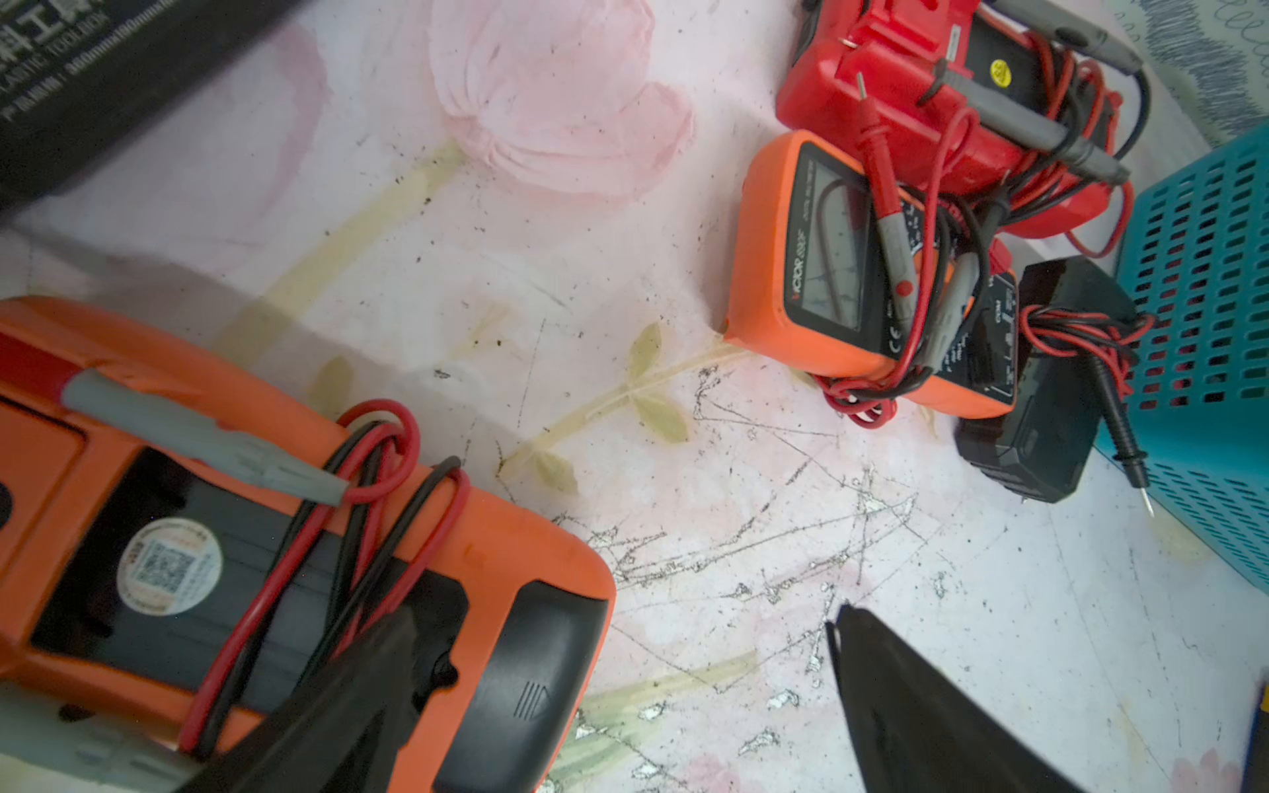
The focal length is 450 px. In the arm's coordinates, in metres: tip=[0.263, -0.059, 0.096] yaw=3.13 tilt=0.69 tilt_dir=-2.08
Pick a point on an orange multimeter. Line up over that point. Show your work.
Orange multimeter: pixel (275, 548)
Spot straight below the gripper: (582, 587)
Gap right in the image ≈ -0.075 m
Gap up in the image ≈ 0.015 m
Image right, in the arm's axes = (cos(yaw), sin(yaw)) = (cos(3.13), sin(3.13)) = (-1.000, 0.012)
Image up, in the arm's axes = (-sin(yaw), cos(yaw)) = (-0.012, -1.000)
Move = gap right × image right + gap up × image up = -0.075 × (-1.000, 0.012) + 0.015 × (-0.012, -1.000) = (0.075, -0.016) m
New position = tip + move = (0.263, -0.059) + (0.075, -0.016) = (0.338, -0.075) m
Distance to move = √(0.075² + (-0.016)²) = 0.077 m
Lined up to begin with (within 0.02 m)? 0.077 ≥ 0.02, so no
